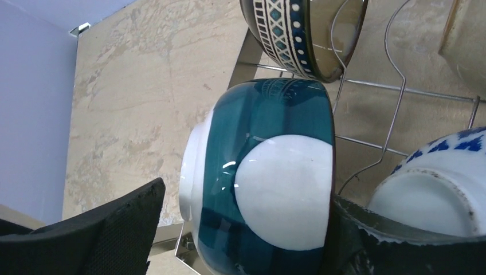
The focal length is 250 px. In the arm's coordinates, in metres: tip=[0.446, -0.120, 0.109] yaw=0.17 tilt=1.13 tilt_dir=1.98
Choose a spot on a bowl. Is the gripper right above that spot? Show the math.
Bowl: at (257, 183)
Spot straight below the gripper: (233, 181)
Gap right in the picture ~ 0.033 m
Gap up in the picture ~ -0.005 m
Picture right, in the arm's axes = (cos(yaw), sin(yaw)) = (cos(0.17), sin(0.17)) = (0.986, 0.169)
Picture up, in the arm's axes = (-sin(yaw), cos(yaw)) = (-0.169, 0.986)
Move = gap right * picture right + gap up * picture up = 0.033 * (0.986, 0.169) + (-0.005) * (-0.169, 0.986) = (0.033, 0.001) m
Goal = tip + move = (0.446, -0.120) + (0.033, 0.001) = (0.479, -0.119) m
Length of the move = sqrt(0.033**2 + 0.001**2) = 0.033 m
Lined up (within 0.02 m)? 0.033 >= 0.02, so no
